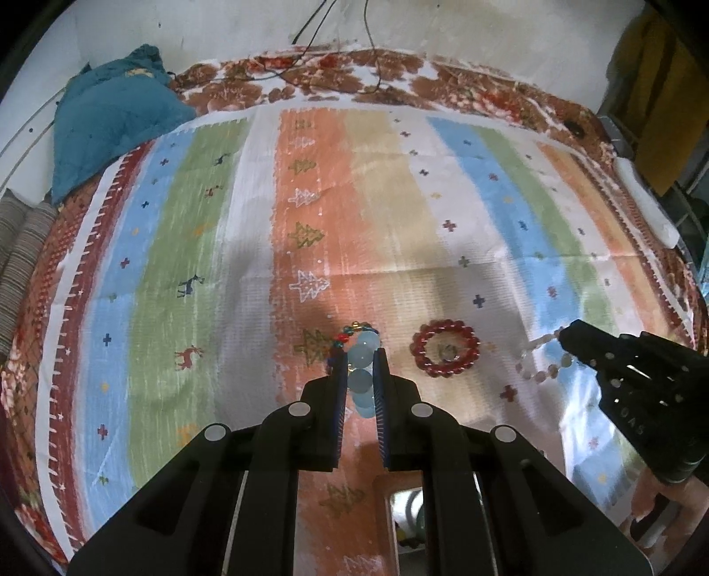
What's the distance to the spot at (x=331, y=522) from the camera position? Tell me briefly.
The spot at (x=331, y=522) appears at a camera distance of 17.4 cm.
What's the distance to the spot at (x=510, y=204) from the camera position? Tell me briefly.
The spot at (x=510, y=204) appears at a camera distance of 39.2 cm.
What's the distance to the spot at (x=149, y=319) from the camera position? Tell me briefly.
The spot at (x=149, y=319) appears at a camera distance of 24.4 cm.
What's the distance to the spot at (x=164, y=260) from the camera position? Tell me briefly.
The spot at (x=164, y=260) appears at a camera distance of 28.0 cm.
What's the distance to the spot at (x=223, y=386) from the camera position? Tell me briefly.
The spot at (x=223, y=386) appears at a camera distance of 22.5 cm.
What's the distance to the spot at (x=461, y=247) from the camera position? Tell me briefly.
The spot at (x=461, y=247) appears at a camera distance of 33.3 cm.
